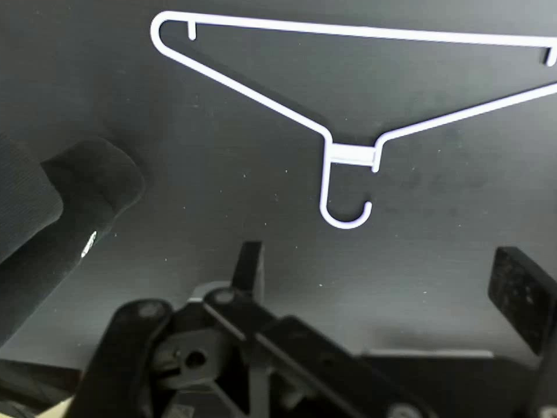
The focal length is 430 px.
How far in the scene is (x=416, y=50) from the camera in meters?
0.36

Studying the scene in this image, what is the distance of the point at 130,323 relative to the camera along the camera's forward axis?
0.10 meters

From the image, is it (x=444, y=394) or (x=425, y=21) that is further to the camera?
(x=425, y=21)

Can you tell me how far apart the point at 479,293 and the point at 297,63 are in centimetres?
32.5

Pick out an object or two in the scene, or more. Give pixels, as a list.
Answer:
- whole hanger (353,155)

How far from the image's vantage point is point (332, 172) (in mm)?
436

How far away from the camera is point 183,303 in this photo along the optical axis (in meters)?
0.57

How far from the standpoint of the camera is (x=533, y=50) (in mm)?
347

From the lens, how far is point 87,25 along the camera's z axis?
407mm

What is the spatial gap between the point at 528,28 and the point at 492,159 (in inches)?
4.56

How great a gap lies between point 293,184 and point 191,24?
0.591 ft

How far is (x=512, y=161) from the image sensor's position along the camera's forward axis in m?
0.40

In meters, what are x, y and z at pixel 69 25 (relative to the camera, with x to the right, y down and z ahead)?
(-0.195, -0.172, 0.410)

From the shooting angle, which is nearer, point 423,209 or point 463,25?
point 463,25

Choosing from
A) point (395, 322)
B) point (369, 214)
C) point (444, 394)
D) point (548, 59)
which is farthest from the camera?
point (395, 322)

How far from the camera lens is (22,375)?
1.56m

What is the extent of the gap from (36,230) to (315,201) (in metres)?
0.27

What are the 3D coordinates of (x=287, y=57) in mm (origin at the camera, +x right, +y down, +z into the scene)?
(8, -138, 387)
